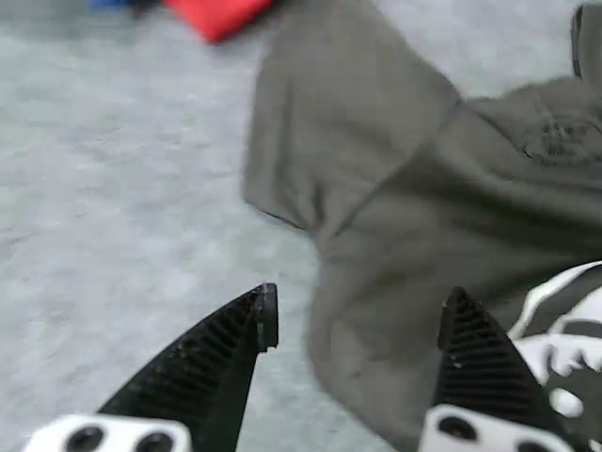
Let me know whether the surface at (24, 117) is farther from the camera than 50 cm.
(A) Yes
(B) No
B
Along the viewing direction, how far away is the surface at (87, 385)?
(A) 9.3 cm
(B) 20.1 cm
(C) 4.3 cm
B
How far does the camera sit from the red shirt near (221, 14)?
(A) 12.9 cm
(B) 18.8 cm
B
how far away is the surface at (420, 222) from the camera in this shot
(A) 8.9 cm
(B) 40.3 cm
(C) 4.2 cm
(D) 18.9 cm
D
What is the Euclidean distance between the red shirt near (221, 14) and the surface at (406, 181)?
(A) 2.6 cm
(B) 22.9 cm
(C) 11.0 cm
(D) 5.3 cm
C
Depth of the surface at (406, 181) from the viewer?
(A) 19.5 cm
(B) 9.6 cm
A
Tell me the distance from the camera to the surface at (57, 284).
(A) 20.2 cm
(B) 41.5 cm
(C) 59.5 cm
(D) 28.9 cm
A
